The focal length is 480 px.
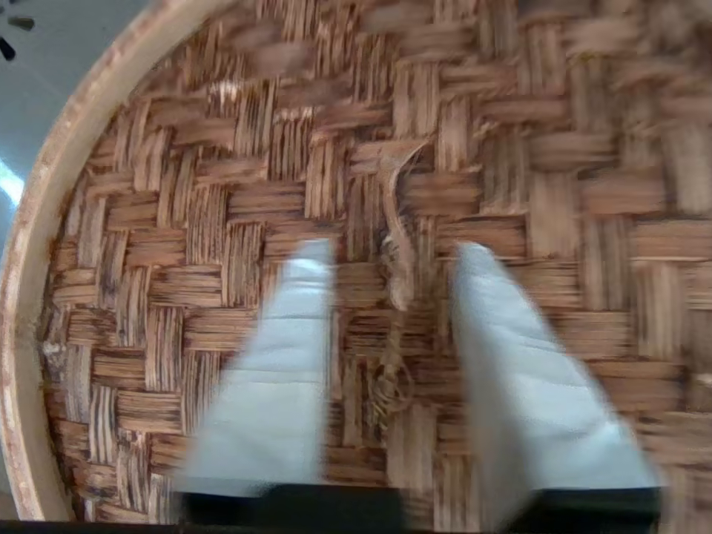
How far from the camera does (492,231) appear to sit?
0.477 feet

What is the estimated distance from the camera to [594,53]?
145mm

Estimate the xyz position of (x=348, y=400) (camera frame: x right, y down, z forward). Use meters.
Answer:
(-0.002, 0.041, 0.148)

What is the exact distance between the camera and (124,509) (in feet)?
0.53

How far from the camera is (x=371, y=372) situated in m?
0.15

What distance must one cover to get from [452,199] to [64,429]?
6.04 inches

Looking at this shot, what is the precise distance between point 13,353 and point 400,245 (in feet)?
0.46

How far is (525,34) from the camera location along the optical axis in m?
0.15

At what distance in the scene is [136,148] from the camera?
6.72 inches

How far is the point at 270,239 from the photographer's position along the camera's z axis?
0.525 feet

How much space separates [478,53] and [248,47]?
77 millimetres

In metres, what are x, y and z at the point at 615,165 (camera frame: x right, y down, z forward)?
(0.075, -0.029, 0.140)

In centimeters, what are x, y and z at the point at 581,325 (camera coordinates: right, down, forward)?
(6.3, 1.6, 13.6)

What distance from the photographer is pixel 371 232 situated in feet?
0.50

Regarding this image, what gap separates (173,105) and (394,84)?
0.08 meters

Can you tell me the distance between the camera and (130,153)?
0.17 metres

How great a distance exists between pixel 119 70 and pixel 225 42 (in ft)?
0.13
